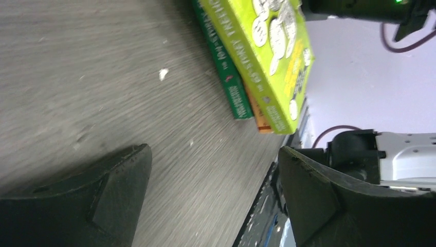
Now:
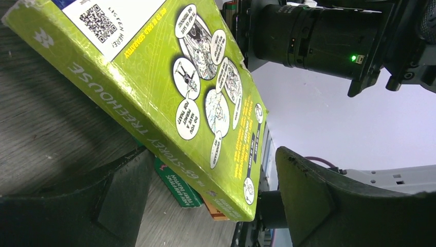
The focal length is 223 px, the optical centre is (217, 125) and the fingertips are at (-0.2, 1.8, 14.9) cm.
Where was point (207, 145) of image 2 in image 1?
[268, 57]
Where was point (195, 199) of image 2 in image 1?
[247, 111]
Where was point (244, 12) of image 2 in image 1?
out of view
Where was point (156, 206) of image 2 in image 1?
[218, 110]
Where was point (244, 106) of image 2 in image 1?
[296, 45]
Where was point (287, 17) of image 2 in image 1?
out of view
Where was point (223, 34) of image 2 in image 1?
out of view
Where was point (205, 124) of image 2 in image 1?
[268, 41]
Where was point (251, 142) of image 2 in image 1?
[298, 76]
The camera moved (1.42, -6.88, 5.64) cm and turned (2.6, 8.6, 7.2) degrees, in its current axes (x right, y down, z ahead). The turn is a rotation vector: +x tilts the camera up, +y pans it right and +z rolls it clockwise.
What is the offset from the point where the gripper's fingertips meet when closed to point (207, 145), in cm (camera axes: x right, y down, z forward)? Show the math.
Match in image 1: (268, 57)
Lens distortion: small
Corrected for the turn = (268, 57) rotated by (-2.6, -8.6, -7.2) degrees = (225, 66)
Disparity in y = 66 - 145 = -79 px
Pixels from centre = 66 - 125 = -59 px
Depth = (focal length * move down - pixels from centre * move ahead) / disparity = (223 * (-6.88) - (-59) * 5.64) / (-79) = (-1534.24 - (-332.76)) / (-79) = -1201.48 / (-79) = 15.2 cm
Right of the camera = (x - centre x) * depth / focal length = (207 - 217) * 15.2 / 223 = -0.7 cm
Down from the camera = (y - centre y) * depth / focal length = (145 - 125) * 15.2 / 223 = 1.4 cm
Offset = (right, down, depth) - fingertips = (-0.7, 1.4, 15.2) - (-0.2, 1.8, 14.9) = (-0.5, -0.4, 0.3) cm
Between the fingers? yes
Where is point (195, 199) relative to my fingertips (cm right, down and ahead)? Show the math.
Match in image 1: (247, 111)
Lens distortion: small
Corrected for the turn = (247, 111) rotated by (-2.6, -8.6, -7.2) degrees = (212, 120)
Disparity in y = 120 - 199 = -79 px
Pixels from centre = 120 - 125 = -5 px
Depth = (focal length * move down - pixels from centre * move ahead) / disparity = (223 * (-6.88) - (-5) * 5.64) / (-79) = (-1534.24 - (-28.2)) / (-79) = -1506.04 / (-79) = 19.1 cm
Right of the camera ≈ -2.0 cm
Down from the camera ≈ 6.4 cm
Offset = (right, down, depth) - fingertips = (-2.0, 6.4, 19.1) - (-0.2, 1.8, 14.9) = (-1.8, 4.6, 4.2) cm
Between the fingers? no
